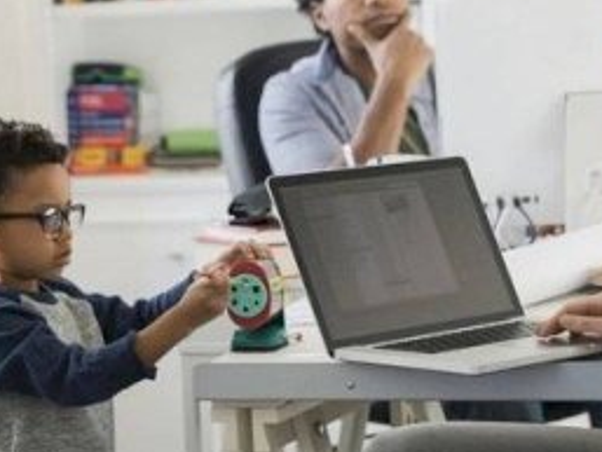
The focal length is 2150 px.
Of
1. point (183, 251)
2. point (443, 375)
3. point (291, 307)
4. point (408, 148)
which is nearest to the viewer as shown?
point (443, 375)

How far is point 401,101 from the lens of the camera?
419 cm

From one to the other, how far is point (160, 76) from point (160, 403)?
0.88 meters

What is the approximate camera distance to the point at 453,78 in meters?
4.51

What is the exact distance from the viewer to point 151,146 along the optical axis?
540cm

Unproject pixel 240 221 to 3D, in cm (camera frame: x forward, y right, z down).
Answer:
(365, -10, -1)

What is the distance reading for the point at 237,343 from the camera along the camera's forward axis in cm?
253

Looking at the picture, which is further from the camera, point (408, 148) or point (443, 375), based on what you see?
point (408, 148)

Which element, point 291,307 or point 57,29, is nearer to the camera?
point 291,307

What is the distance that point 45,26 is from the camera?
520 cm

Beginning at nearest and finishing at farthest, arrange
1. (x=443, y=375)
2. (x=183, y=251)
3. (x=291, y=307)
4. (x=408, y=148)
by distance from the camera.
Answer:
1. (x=443, y=375)
2. (x=291, y=307)
3. (x=408, y=148)
4. (x=183, y=251)

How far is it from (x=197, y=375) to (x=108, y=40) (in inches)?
122

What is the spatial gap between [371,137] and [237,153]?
0.31 m

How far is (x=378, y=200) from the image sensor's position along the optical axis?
8.71ft

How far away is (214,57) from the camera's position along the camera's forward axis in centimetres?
542

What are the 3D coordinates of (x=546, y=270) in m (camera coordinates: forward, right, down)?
(2.79, 0.32, 0.06)

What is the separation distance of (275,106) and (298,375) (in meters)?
1.84

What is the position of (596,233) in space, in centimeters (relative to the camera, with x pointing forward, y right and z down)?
(305, 42, 1)

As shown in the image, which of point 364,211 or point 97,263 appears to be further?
point 97,263

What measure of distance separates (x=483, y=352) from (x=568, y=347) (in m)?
0.09

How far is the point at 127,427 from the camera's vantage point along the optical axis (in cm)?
517

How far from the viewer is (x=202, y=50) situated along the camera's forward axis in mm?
5435

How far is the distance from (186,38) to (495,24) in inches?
43.9
